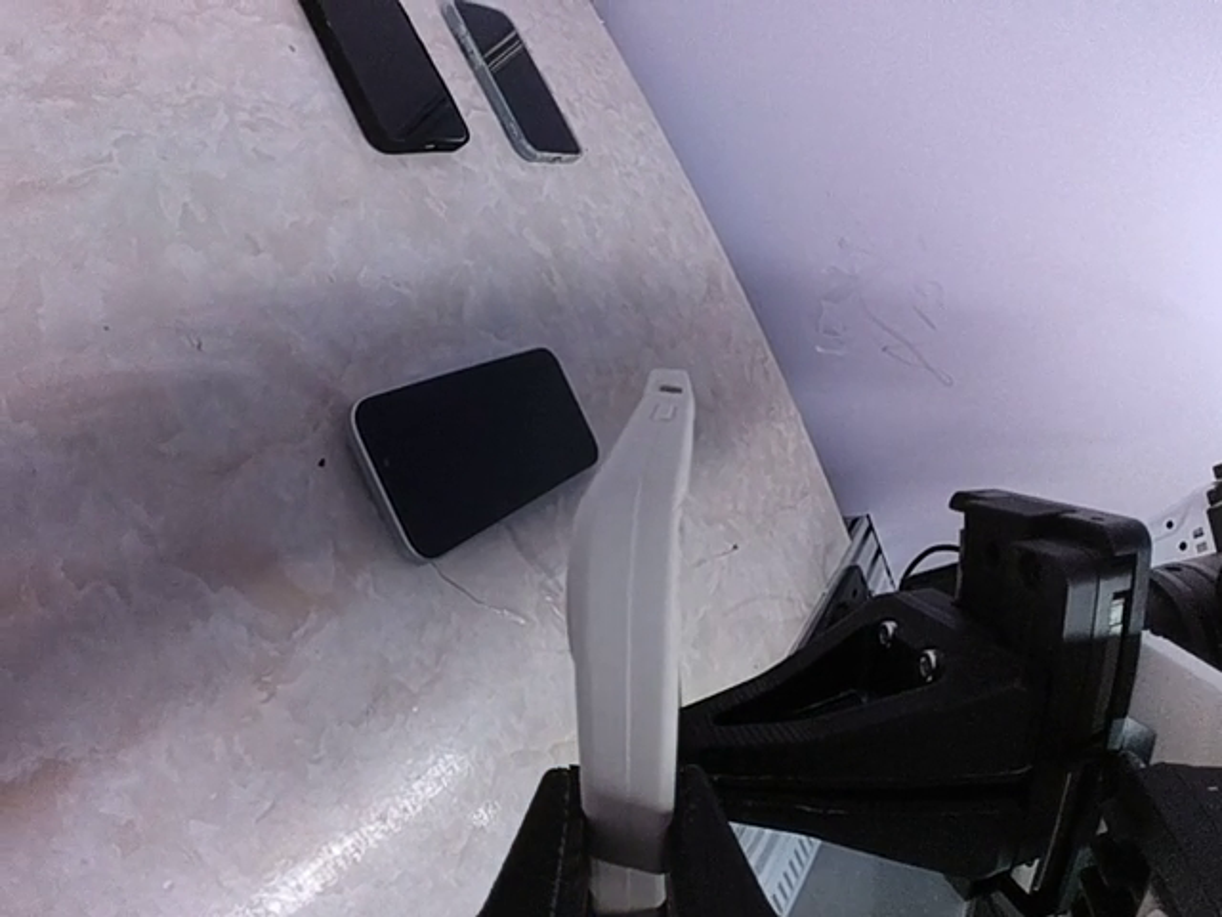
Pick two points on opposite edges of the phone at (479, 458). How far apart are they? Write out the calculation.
Actual size ≈ 6.9 cm
Opposite edges: (441, 377), (507, 517)
Size in pixels = √((507 − 441)² + (517 − 377)²) = 155 px
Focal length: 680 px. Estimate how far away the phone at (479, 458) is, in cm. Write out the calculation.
Depth = focal length × actual size / size in pixels = 680 × 6.9 / 155 = 30.3 cm
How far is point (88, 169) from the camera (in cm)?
18.6
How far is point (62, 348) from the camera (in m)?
0.168
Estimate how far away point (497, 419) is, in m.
0.315
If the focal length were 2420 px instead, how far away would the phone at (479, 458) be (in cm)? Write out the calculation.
Depth = focal length × actual size / size in pixels = 2420 × 6.9 / 155 = 107.7 cm
